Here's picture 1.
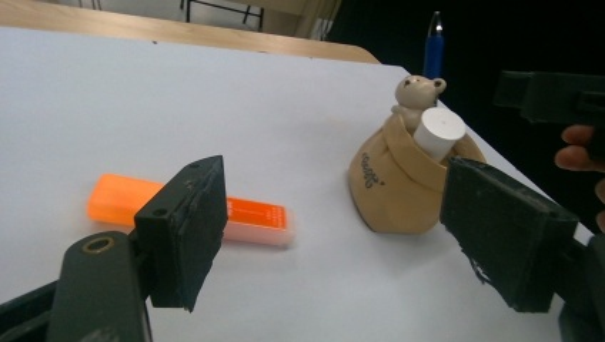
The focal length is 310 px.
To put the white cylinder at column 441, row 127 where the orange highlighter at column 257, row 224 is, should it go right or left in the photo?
Left
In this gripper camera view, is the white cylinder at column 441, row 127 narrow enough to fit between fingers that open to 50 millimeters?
Yep
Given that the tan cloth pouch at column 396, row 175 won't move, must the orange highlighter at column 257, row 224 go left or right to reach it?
Right
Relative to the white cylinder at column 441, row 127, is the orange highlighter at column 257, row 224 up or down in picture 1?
Down
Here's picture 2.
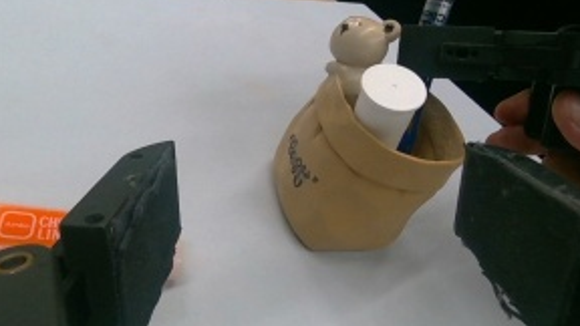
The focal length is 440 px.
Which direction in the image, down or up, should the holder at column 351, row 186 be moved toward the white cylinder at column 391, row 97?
Up
